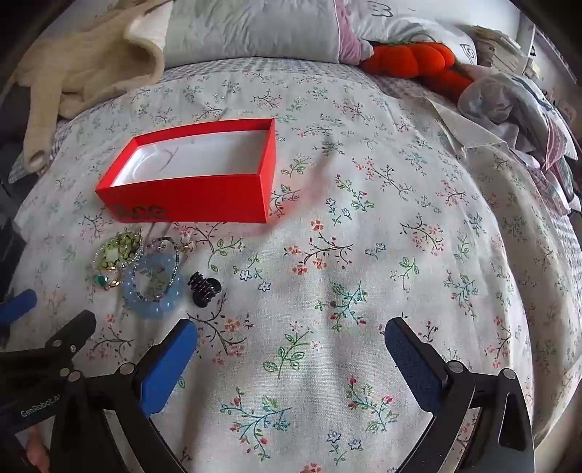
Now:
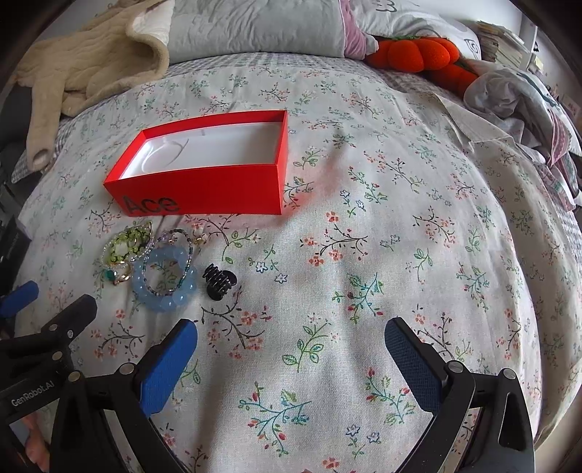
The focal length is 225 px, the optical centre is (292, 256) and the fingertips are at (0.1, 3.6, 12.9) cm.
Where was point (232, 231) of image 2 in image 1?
[218, 240]
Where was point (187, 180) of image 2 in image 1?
[176, 189]
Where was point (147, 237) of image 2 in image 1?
[137, 244]
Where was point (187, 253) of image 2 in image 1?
[174, 261]
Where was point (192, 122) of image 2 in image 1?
[182, 129]
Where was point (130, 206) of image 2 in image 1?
[121, 213]
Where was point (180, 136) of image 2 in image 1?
[171, 144]
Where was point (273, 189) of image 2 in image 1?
[257, 198]
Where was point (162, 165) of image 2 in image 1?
[152, 172]
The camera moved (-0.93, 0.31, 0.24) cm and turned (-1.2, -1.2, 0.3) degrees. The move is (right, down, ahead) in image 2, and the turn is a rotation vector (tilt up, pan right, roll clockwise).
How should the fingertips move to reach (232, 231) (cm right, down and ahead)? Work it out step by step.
In image 1: (218, 240)
Lens distortion: small
Corrected for the turn = (218, 240) rotated by (1.2, 1.2, -0.3) degrees = (223, 236)
Parallax in x = 223 - 232 = -9 px, too small to triangulate
Depth ≈ 18.1 cm
Right of the camera = (x - centre x) × depth / focal length = (232 - 292) × 18.1 / 225 = -4.8 cm
Down from the camera = (y - centre y) × depth / focal length = (231 - 256) × 18.1 / 225 = -2.0 cm
Offset = (right, down, depth) - fingertips = (-4.8, -2.0, 18.1) - (0.1, 3.6, 12.9) = (-4.9, -5.6, 5.2) cm
Between the fingers? no
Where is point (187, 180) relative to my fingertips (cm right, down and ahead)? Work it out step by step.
In image 1: (176, 189)
Lens distortion: too large to triangulate
Depth ≈ 15.8 cm
Right of the camera ≈ -8.3 cm
Down from the camera ≈ -6.0 cm
Offset = (right, down, depth) - fingertips = (-8.3, -6.0, 15.8) - (0.1, 3.6, 12.9) = (-8.4, -9.6, 2.9) cm
Between the fingers? no
